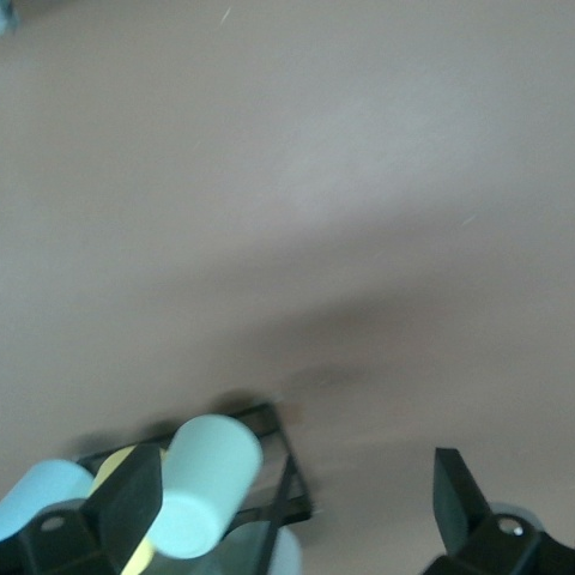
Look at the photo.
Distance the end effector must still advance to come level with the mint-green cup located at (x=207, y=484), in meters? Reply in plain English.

The mint-green cup located at (x=207, y=484) lies ahead of the gripper tips, along the gripper axis, by 0.151 meters.

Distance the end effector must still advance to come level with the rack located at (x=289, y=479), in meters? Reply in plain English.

The rack located at (x=289, y=479) lies ahead of the gripper tips, along the gripper axis, by 0.252 meters.

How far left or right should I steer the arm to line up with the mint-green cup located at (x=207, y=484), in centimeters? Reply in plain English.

The lateral move that lines the hand up with the mint-green cup located at (x=207, y=484) is 7.5 centimeters left.

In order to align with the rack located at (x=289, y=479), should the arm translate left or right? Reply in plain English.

In this image, the rack located at (x=289, y=479) sits on the gripper's left.

